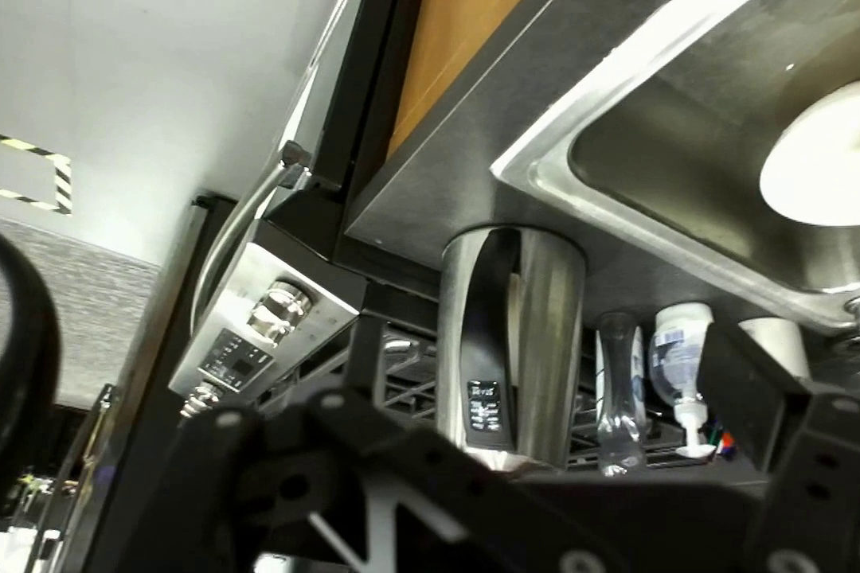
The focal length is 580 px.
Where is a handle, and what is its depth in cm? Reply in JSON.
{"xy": [488, 395], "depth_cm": 44.6}
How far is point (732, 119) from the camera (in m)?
0.59
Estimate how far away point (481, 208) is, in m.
0.56
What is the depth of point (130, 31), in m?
1.59
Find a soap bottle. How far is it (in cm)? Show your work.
Pixel: (619, 333)
Endpoints: (597, 395), (643, 393)
Size in pixels = √((643 - 597)² + (395 - 393)²) = 46 px
Real size ≈ 5.1 cm
Depth = focal length · real size / size in pixels = 580 · 5.1 / 46 = 64.3 cm
